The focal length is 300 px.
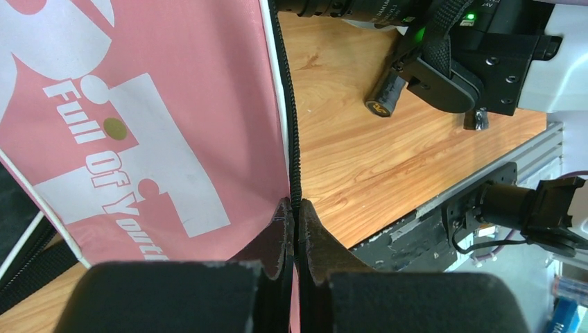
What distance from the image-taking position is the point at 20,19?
14.8 cm

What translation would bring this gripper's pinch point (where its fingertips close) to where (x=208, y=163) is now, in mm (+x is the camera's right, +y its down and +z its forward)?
(-47, -21, 11)

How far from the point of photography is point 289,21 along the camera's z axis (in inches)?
10.29

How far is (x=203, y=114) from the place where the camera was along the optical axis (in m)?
0.150

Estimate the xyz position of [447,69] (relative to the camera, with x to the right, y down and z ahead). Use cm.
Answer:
(8.2, -5.5, 16.6)

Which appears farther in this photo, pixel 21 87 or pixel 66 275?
pixel 66 275

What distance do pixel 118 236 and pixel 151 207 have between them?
0.120 feet

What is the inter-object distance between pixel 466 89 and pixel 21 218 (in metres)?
0.273

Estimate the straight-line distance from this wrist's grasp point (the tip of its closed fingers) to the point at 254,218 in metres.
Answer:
0.025

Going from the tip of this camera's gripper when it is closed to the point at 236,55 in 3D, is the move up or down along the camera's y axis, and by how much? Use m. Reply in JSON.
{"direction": "up", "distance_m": 0.067}

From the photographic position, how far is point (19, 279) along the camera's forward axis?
0.183 metres

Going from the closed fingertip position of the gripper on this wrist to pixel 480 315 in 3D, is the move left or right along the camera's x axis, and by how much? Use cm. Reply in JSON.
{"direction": "right", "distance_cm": 2.0}

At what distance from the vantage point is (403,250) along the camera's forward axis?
38.5 centimetres

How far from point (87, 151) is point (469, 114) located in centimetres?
41.7

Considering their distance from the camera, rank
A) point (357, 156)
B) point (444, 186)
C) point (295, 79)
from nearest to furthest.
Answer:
point (295, 79) < point (357, 156) < point (444, 186)

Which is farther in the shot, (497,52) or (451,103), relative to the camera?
(451,103)

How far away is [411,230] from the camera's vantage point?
1.279 ft

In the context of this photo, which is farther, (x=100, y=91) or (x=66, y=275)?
(x=66, y=275)

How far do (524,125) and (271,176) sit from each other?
0.565 meters

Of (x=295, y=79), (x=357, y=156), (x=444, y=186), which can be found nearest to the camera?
(x=295, y=79)

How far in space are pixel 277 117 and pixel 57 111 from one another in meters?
0.134

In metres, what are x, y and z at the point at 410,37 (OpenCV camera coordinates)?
(0.069, -0.081, 0.183)

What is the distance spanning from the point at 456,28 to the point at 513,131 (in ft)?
1.436

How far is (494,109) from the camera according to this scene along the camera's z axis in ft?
0.613

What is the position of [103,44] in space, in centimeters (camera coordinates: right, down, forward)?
(-10.1, -6.4, 15.3)

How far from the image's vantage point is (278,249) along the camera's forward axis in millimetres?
86

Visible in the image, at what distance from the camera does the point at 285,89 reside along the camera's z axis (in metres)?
0.122
